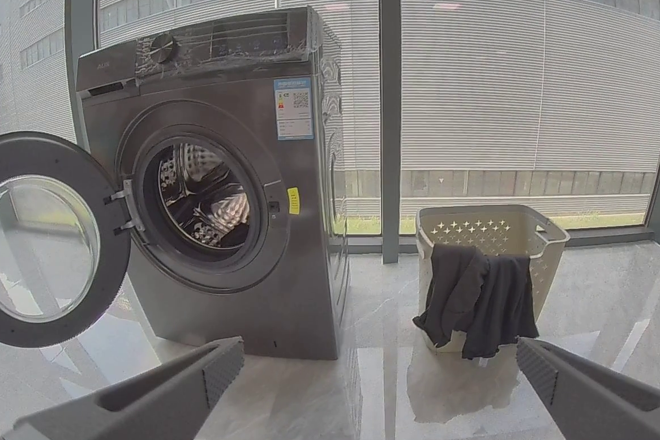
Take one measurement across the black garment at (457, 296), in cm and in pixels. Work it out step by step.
Real size ≈ 10.9 cm
Edge pixels: (428, 289), (476, 302)
Size in the image = sqrt((476 - 428)^2 + (302 - 289)^2) = 50 px
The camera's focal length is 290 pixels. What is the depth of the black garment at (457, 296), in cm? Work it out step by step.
Distance = focal length * real size / size in the image = 290 * 10.9 / 50 = 63.2 cm
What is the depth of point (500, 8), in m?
0.974
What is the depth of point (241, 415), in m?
0.559
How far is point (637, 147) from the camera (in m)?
1.150
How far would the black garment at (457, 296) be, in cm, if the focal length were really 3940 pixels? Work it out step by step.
Distance = focal length * real size / size in the image = 3940 * 10.9 / 50 = 858.9 cm
